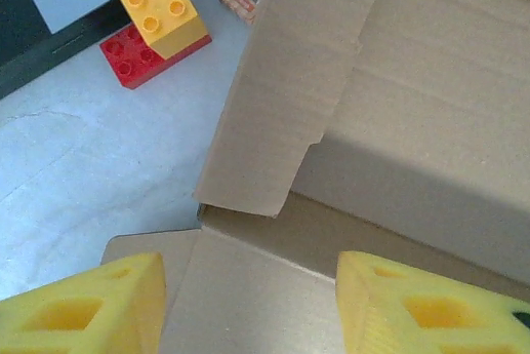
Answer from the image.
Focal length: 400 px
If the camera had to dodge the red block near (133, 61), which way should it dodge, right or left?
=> right
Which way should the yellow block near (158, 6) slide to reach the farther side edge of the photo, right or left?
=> right
